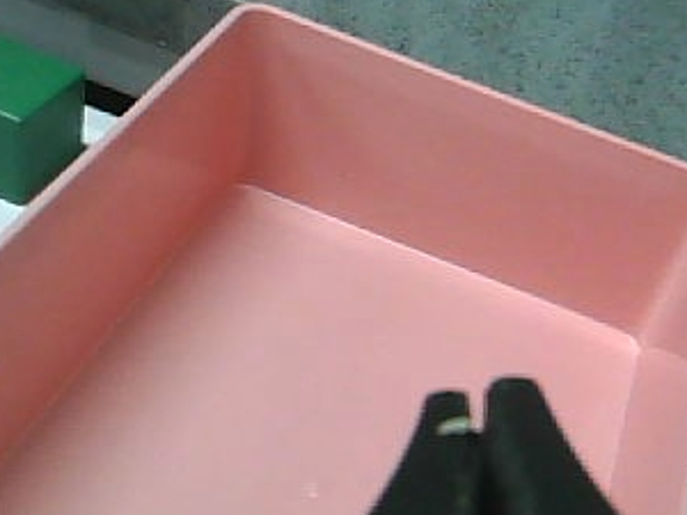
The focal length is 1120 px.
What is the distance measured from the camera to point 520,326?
531 mm

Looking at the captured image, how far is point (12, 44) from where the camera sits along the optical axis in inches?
21.49

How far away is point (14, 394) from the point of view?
1.398ft

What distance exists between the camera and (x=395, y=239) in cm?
55.6

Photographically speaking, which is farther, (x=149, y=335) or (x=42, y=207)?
(x=149, y=335)

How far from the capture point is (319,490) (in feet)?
1.47

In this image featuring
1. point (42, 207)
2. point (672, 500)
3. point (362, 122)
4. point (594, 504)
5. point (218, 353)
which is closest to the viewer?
point (594, 504)

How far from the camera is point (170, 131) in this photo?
46.9cm

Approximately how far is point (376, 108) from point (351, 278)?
8.1cm

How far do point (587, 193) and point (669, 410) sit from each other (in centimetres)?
11.7

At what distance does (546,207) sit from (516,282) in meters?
0.05

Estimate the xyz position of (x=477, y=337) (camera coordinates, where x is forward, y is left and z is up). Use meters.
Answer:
(0.521, -0.062, -0.037)

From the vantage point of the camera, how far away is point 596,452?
0.48m

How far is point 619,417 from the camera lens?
500 millimetres

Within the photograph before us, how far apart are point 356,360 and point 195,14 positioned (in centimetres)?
18.0

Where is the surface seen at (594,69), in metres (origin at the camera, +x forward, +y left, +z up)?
(0.541, -0.123, 0.092)

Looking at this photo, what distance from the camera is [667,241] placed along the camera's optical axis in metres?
0.50

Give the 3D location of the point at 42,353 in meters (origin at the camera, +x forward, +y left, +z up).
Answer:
(0.435, 0.109, -0.034)

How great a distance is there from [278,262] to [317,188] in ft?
0.15

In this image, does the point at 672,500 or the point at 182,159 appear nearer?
the point at 672,500

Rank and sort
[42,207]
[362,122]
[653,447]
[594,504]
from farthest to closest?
1. [362,122]
2. [653,447]
3. [42,207]
4. [594,504]

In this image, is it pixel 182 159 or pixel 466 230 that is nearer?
pixel 182 159

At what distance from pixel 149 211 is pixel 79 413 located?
0.08m
